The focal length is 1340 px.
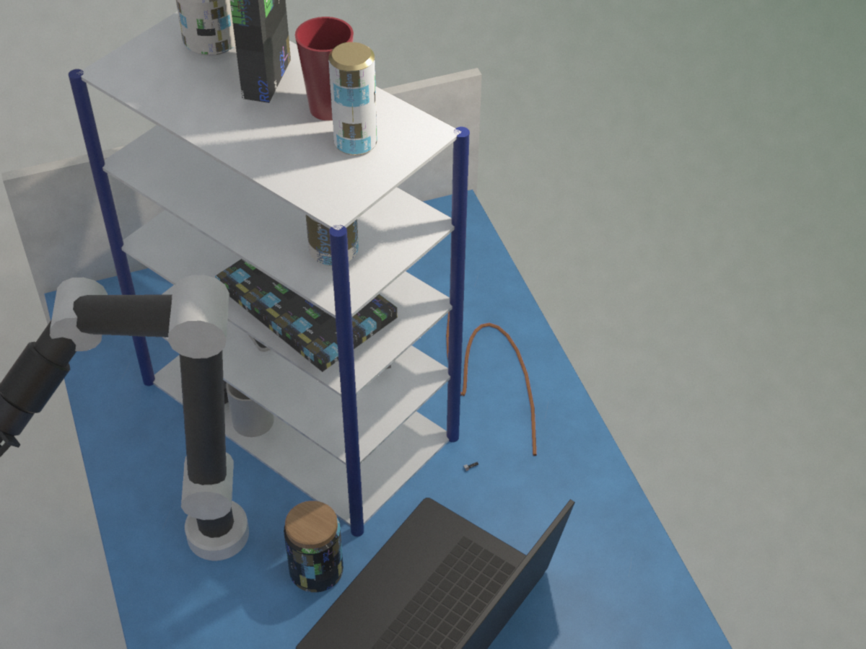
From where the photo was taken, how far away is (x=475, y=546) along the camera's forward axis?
1.97 meters

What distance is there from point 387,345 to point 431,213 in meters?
0.19

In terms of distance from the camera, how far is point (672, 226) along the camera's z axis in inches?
140.42

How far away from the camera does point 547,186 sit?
12.041ft

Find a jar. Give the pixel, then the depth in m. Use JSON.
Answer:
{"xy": [313, 546], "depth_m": 1.842}

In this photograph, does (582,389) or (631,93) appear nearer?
(582,389)

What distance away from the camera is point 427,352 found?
7.347ft

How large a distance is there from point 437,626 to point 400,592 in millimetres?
76

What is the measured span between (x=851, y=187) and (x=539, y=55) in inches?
39.95

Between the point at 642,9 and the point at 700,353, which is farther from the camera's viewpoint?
the point at 642,9

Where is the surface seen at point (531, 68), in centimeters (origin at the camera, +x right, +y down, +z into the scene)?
(29.6, -76.9, 402.0)

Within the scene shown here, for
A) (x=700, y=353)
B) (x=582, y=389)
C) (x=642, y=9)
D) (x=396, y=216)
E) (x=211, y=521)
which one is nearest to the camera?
(x=396, y=216)

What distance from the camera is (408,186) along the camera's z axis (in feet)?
8.05

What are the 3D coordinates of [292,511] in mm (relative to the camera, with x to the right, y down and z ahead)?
(-196, 262, 1870)

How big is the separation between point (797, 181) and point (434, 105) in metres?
1.69

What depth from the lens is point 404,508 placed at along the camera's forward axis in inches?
79.91

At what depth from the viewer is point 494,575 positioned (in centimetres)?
193.9

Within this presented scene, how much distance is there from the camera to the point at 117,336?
88.92 inches
